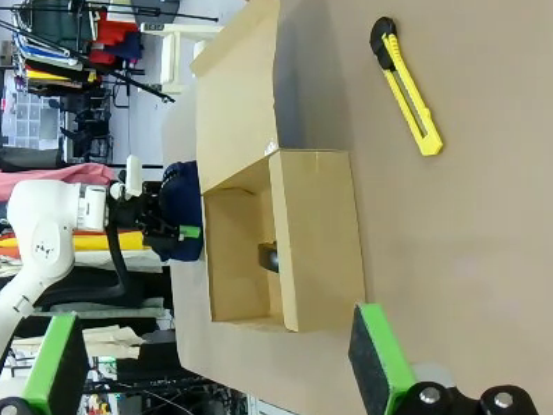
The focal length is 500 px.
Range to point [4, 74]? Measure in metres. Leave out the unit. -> 4.773
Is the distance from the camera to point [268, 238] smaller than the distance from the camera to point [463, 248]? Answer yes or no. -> No.
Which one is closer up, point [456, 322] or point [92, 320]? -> point [456, 322]
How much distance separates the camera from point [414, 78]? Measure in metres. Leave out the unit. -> 0.438
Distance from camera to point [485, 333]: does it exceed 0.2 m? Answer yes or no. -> Yes.
